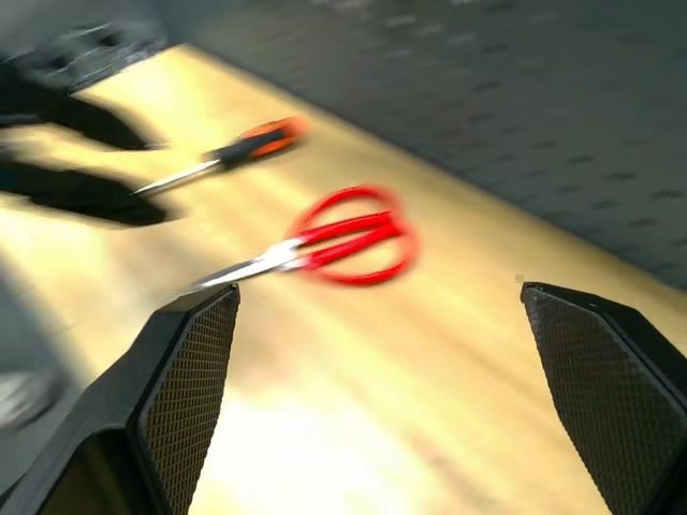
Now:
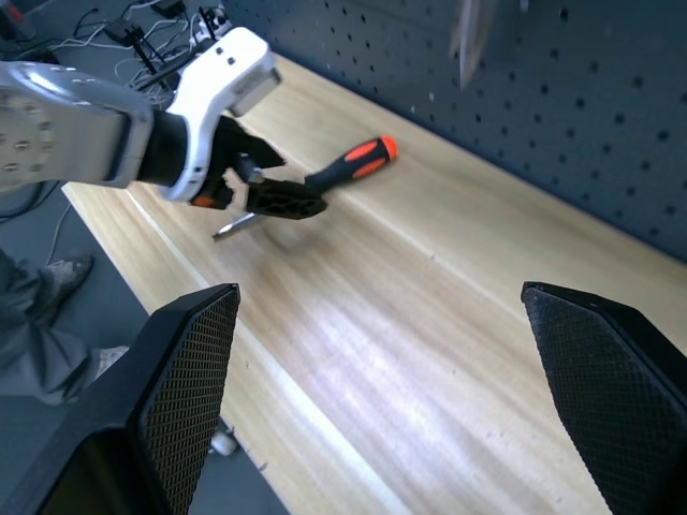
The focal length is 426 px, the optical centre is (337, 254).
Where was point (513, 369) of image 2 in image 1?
[401, 319]
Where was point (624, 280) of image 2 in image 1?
[503, 240]
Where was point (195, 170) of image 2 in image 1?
moved
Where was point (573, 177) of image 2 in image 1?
[458, 151]
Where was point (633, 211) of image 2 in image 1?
[509, 179]
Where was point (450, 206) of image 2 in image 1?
[349, 181]
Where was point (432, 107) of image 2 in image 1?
[335, 95]
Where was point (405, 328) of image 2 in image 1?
[298, 287]
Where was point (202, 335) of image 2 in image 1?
on the gripper
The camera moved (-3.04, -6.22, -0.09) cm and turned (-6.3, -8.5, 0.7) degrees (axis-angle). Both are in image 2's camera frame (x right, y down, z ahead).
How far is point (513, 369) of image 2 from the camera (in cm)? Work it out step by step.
In image 1: (401, 319)
Lens distortion: small
Without the rotation = (401, 319) rotated by (6.3, 8.5, -0.7) degrees = (467, 272)
Shift in y = 272 − 369 = -97 px
Pixels from centre = 272 − 254 = 18 px
Depth = (focal length × move down − pixels from centre × move ahead) ÷ shift = (426 × (-6.22) − 18 × (-0.09)) ÷ (-97) = (-2649.72 − (-1.62)) ÷ (-97) = -2648.1 ÷ (-97) = 27.3 cm
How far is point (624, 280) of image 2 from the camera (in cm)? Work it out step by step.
In image 1: (503, 240)
Lens distortion: small
Without the rotation = (503, 240) rotated by (6.3, 8.5, -0.7) degrees = (583, 187)
Shift in y = 187 − 280 = -93 px
Pixels from centre = 187 − 254 = -67 px
Depth = (focal length × move down − pixels from centre × move ahead) ÷ shift = (426 × (-6.22) − (-67) × (-0.09)) ÷ (-93) = (-2649.72 − 6.03) ÷ (-93) = -2655.75 ÷ (-93) = 28.6 cm
